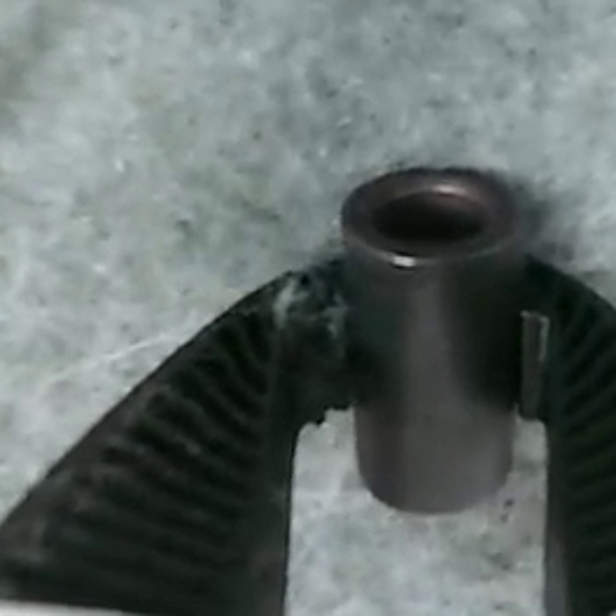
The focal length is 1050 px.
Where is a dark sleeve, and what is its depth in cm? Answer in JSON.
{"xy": [428, 320], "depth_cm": 10.3}
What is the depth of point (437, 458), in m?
0.113
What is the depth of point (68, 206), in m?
0.111
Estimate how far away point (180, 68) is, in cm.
10.4
